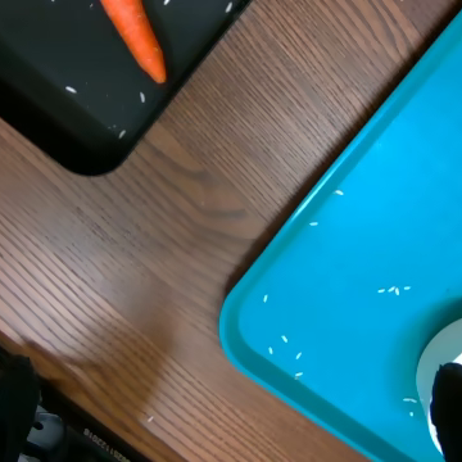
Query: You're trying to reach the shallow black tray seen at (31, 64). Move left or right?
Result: left
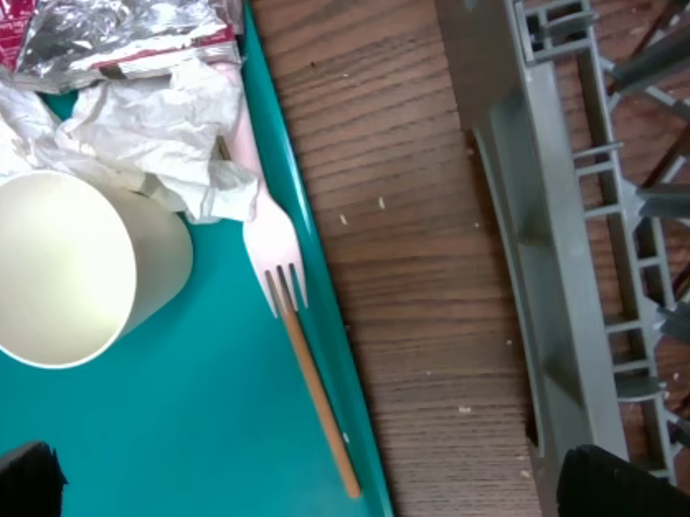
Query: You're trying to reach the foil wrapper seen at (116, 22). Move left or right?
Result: left
